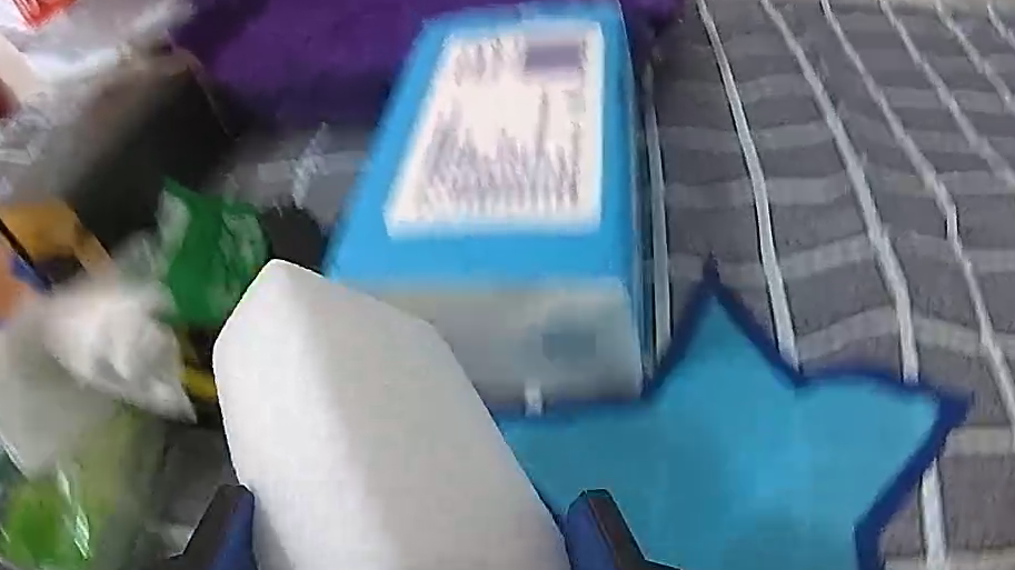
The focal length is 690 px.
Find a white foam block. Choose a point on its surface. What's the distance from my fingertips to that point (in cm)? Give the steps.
Where the fingertips would meet: at (420, 517), depth: about 12.9 cm
White foam block: at (409, 547), depth: about 9.7 cm
Ahead = object depth - fingertip depth = 9.7 - 12.9 = -3.2 cm
Right of the fingertips: about -0.2 cm
Down from the fingertips: about -0.5 cm
Distance = sqrt(ahead^2 + right^2 + down^2) = sqrt((-3.2)^2 + (-0.2)^2 + (-0.5)^2) = 3.2 cm
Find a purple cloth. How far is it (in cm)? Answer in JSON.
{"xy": [310, 36], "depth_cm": 44.1}
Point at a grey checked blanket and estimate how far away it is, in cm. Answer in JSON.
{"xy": [946, 196], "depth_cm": 21.0}
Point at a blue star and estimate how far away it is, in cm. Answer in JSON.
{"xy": [762, 477], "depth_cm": 17.3}
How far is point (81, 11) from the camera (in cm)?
47.9
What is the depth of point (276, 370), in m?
0.126
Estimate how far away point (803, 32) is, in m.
0.307
